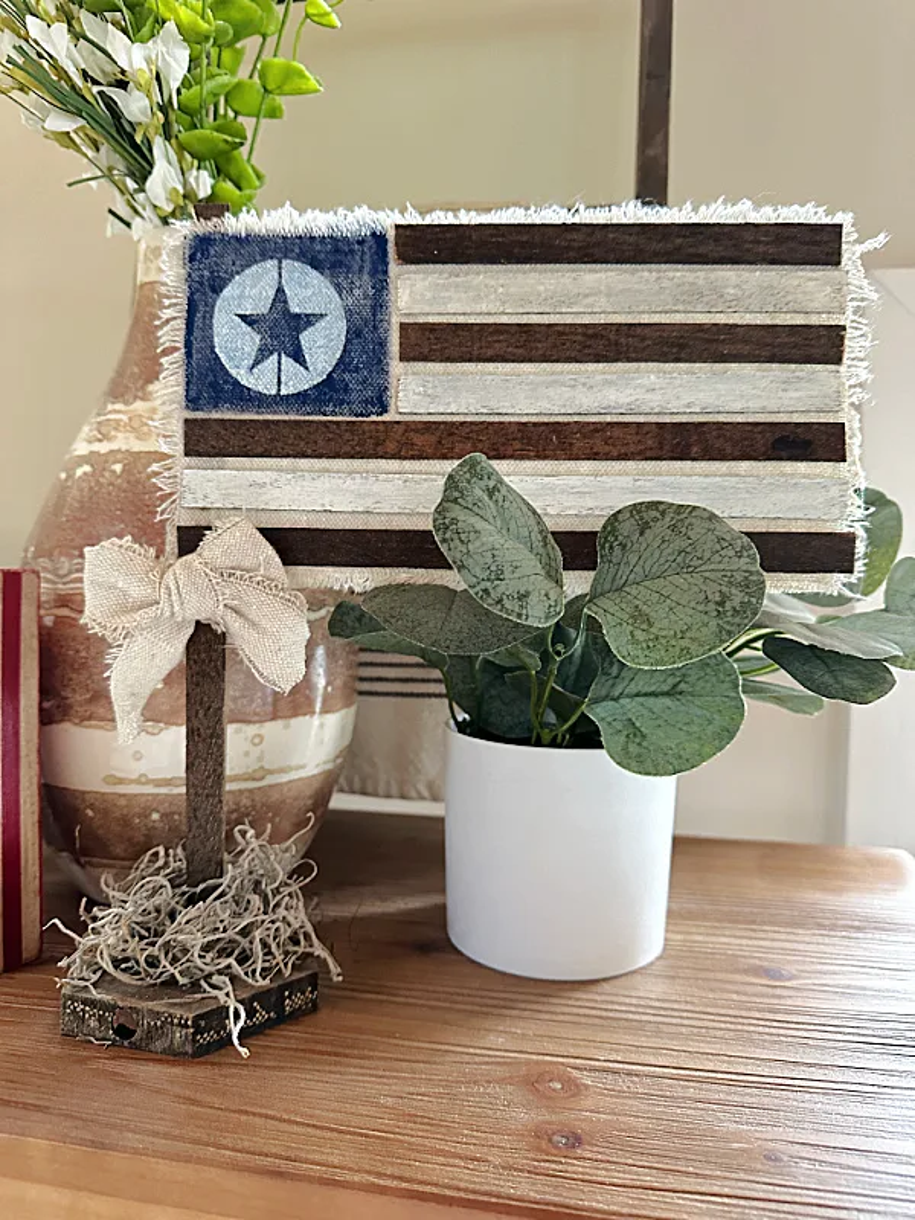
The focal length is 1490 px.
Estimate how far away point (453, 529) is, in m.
0.559
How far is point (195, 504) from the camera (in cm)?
63.2
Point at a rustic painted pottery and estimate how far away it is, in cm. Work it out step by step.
Position in the image: (72, 659)
Edge pixels: (141, 247), (227, 824)
Size in pixels = √((227 − 141)² + (824 − 247)²) = 583 px
Physical size ≈ 27.7 cm
Depth = focal length × physical size / size in pixels = 1490 × 27.7 / 583 = 70.8 cm
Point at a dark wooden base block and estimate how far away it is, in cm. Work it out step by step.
Position in the image: (180, 1013)
Edge pixels: (61, 1022), (314, 1004)
Size in pixels = √((314 − 61)² + (1022 − 1004)²) = 254 px
Physical size ≈ 10.1 cm
Depth = focal length × physical size / size in pixels = 1490 × 10.1 / 254 = 59.2 cm
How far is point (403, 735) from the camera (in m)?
0.897
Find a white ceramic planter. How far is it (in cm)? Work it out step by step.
Position in the image: (555, 860)
Edge pixels: (449, 732), (647, 961)
Size in pixels = √((647 − 449)² + (961 − 732)²) = 303 px
Physical size ≈ 13.4 cm
Depth = focal length × physical size / size in pixels = 1490 × 13.4 / 303 = 65.9 cm
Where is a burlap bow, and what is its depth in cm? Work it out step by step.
Position in the image: (185, 601)
Edge pixels: (84, 621), (304, 601)
Size in pixels = √((304 − 84)² + (621 − 601)²) = 221 px
Physical size ≈ 9.1 cm
Depth = focal length × physical size / size in pixels = 1490 × 9.1 / 221 = 61.4 cm
